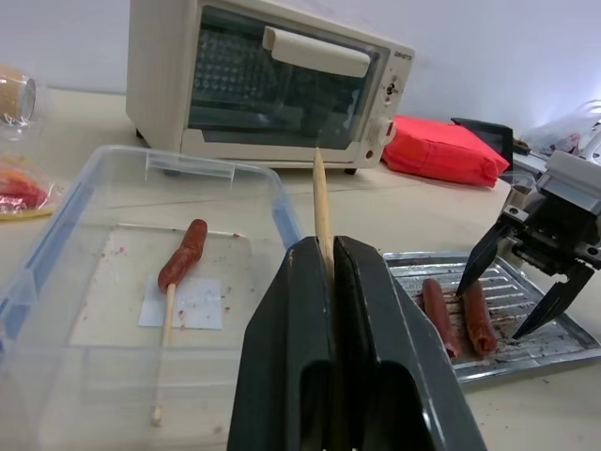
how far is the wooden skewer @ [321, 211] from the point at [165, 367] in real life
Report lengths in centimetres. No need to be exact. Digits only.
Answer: 15
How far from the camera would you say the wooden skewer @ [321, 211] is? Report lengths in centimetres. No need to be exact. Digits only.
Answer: 11
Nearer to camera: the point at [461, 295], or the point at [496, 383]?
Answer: point at [496, 383]
